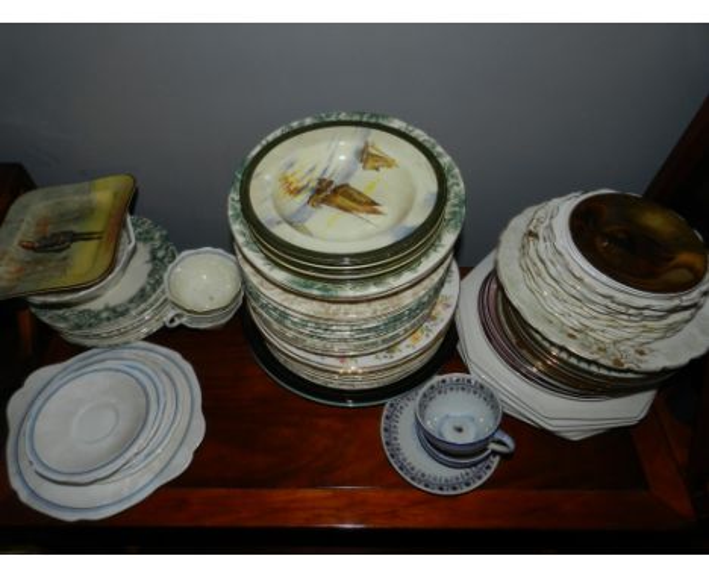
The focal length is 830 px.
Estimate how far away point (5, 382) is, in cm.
109.3
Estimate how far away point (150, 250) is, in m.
1.111
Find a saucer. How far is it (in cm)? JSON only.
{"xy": [420, 458], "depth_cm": 99.4}
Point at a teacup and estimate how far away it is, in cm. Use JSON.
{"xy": [461, 417], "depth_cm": 100.7}
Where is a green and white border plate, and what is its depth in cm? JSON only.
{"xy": [373, 282], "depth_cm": 85.0}
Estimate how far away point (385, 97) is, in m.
1.045
